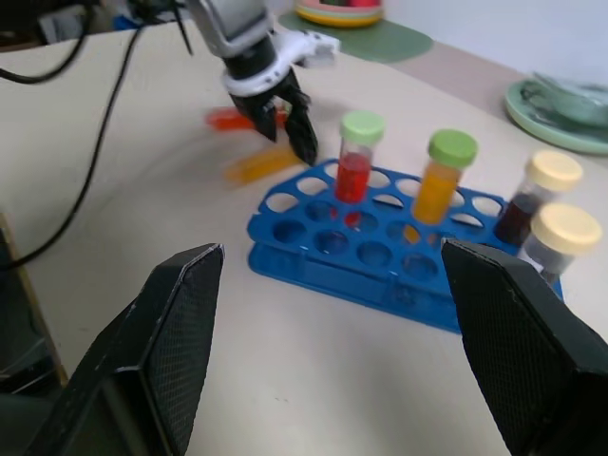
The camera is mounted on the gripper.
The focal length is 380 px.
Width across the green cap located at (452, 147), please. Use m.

Somewhere near 0.032 m.

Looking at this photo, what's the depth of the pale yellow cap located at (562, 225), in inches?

Around 8.4 in.

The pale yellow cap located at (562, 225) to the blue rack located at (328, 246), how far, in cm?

Looks like 15.6 cm.

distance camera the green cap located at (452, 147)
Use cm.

Close to 26.7 cm.

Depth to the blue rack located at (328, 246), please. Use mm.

About 303 mm from the camera.

